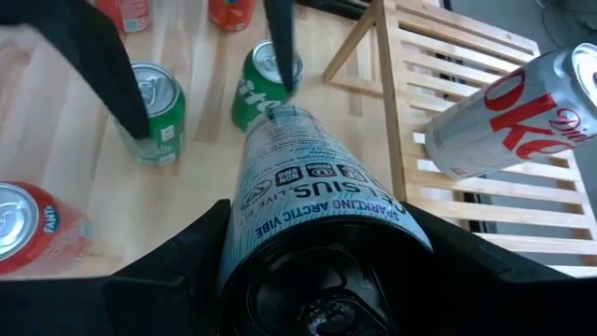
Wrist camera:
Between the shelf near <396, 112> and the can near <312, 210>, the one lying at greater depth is the shelf.
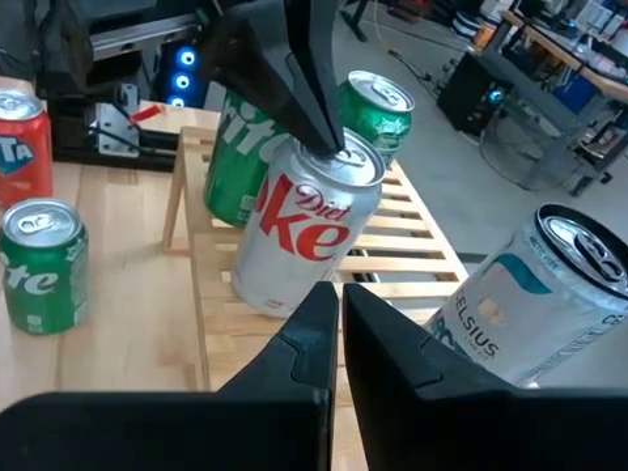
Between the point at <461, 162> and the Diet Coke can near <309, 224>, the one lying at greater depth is the point at <461, 162>.
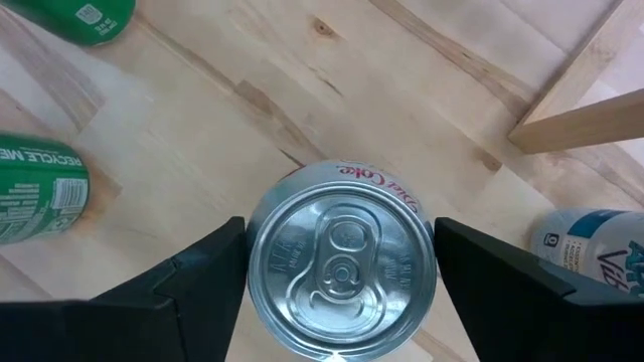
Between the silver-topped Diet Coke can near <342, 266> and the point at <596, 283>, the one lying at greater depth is the silver-topped Diet Coke can near <342, 266>.
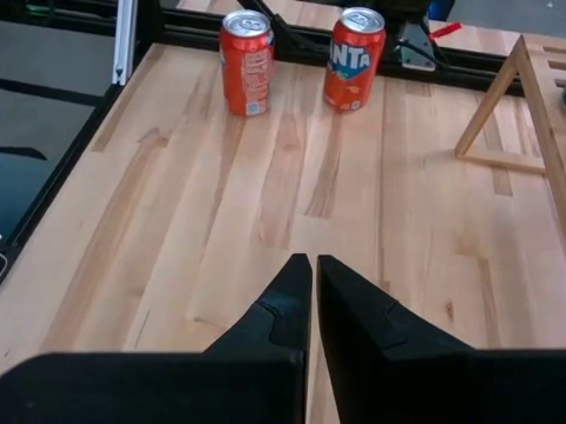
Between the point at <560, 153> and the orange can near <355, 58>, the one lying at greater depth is the orange can near <355, 58>.
